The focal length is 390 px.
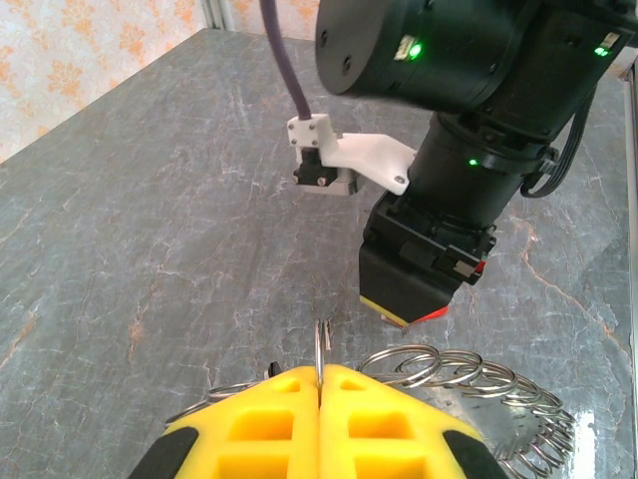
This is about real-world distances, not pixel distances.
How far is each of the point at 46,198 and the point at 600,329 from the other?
56.5cm

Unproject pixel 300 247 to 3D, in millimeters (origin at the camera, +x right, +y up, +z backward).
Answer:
(-13, -7, -372)

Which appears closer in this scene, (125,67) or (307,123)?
(307,123)

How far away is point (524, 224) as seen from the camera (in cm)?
37.0

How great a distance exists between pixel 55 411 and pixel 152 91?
0.482 meters

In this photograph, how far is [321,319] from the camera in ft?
1.052

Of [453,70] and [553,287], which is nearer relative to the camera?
[453,70]

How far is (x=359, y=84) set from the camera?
0.139 m

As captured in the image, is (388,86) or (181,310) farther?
(181,310)

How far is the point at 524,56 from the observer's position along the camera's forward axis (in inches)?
5.75

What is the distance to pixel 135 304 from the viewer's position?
0.344 meters

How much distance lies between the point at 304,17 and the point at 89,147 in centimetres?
46.0

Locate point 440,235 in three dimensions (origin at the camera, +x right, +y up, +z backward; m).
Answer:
(0.065, 0.003, -0.201)

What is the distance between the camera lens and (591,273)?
328 mm

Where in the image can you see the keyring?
(319, 344)

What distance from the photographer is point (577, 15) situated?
136 millimetres

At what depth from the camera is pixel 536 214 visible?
37.6 centimetres

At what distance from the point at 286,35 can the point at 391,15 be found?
28.63 inches
